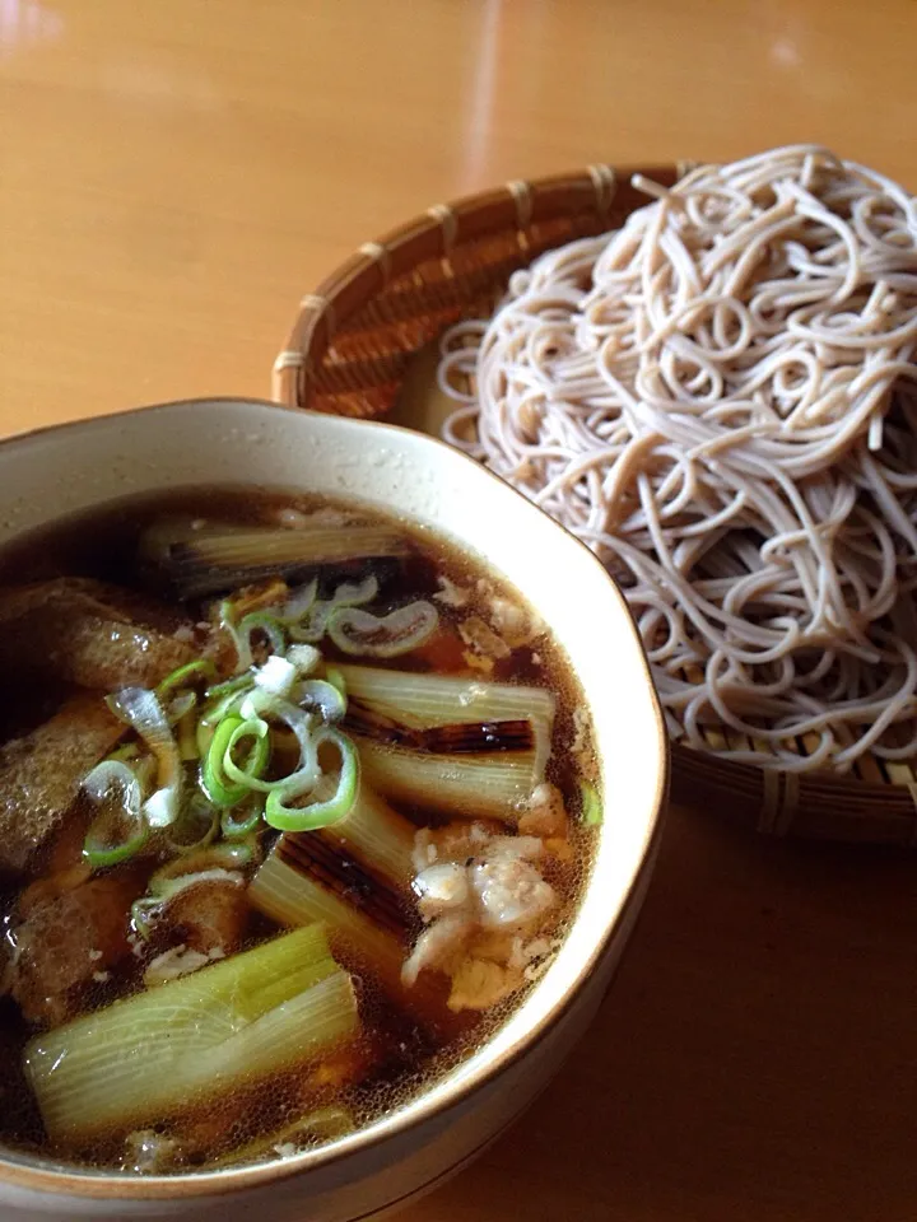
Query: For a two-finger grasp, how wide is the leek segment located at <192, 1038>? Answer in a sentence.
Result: To grasp the leek segment located at <192, 1038>, the gripper must open about 1.8 centimetres.
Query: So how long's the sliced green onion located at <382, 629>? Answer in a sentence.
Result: Physically, the sliced green onion located at <382, 629> is about 2.0 centimetres in length.
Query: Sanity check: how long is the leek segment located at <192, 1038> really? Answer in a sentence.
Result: The physical length of the leek segment located at <192, 1038> comes to roughly 4.8 centimetres.
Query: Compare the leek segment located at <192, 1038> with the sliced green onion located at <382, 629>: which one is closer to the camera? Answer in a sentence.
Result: Comparing the leek segment located at <192, 1038> and the sliced green onion located at <382, 629>, the smaller distance from the camera belongs to the leek segment.
